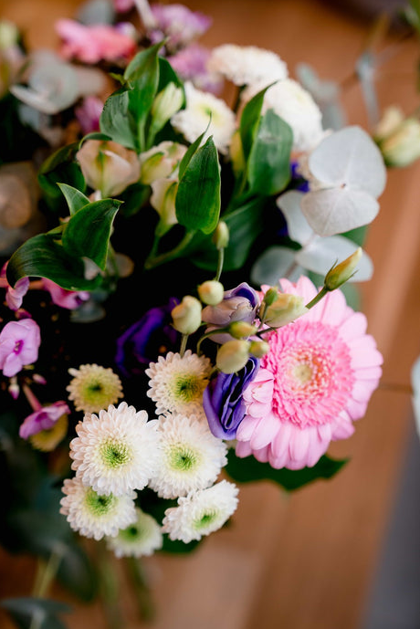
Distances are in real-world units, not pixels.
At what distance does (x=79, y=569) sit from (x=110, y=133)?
1.43 ft

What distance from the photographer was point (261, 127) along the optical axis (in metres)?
0.30

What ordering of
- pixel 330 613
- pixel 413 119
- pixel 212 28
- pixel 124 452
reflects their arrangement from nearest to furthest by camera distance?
pixel 124 452
pixel 413 119
pixel 330 613
pixel 212 28

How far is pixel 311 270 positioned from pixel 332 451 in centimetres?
42

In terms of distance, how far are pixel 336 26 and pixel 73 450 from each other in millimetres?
962

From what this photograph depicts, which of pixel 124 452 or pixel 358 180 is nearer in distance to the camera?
pixel 124 452

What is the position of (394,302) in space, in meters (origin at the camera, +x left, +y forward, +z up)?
(-0.25, 0.75, 0.02)

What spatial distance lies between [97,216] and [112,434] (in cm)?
10

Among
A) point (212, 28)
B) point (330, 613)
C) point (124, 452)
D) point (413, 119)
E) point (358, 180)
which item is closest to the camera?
point (124, 452)

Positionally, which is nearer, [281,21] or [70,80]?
[70,80]

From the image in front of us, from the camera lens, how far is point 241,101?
357mm

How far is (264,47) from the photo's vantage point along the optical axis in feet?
3.06

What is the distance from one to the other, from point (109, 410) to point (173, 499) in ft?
0.26

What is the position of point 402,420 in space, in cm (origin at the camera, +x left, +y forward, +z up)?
(-25, 73, -14)

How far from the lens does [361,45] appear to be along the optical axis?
952 millimetres

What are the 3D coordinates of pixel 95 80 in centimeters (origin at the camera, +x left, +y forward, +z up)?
(9, 43, 18)

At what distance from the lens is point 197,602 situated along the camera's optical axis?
62 centimetres

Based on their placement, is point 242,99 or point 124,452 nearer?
point 124,452

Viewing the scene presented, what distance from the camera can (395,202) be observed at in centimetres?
81

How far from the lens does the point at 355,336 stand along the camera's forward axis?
29 cm

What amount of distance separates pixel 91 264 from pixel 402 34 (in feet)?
2.98

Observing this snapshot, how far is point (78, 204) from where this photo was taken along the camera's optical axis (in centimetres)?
26

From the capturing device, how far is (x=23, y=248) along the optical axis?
0.26 m
